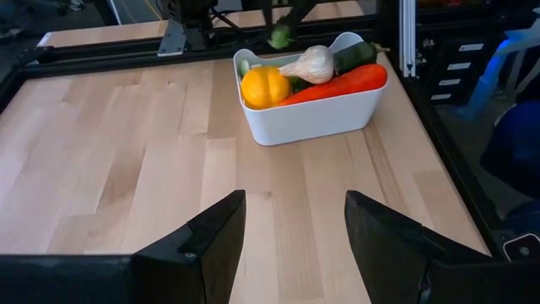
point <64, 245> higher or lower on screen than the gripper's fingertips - lower
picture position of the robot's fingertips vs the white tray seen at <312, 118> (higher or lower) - lower
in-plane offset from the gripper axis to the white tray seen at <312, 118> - 41 mm to the right and 23 mm down
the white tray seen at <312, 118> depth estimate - 358 mm
